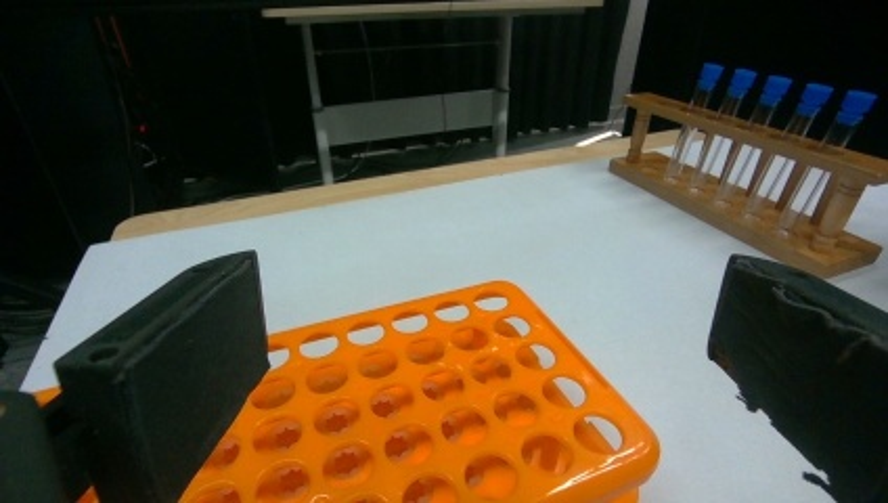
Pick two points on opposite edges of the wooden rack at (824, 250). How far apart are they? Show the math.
Physical span ≈ 21.3 cm
Edges: (627, 154), (848, 216)
Span in the image = √((848 − 627)² + (216 − 154)²) = 230 px
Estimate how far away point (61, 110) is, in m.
1.12
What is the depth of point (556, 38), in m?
2.38
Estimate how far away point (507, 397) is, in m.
0.19
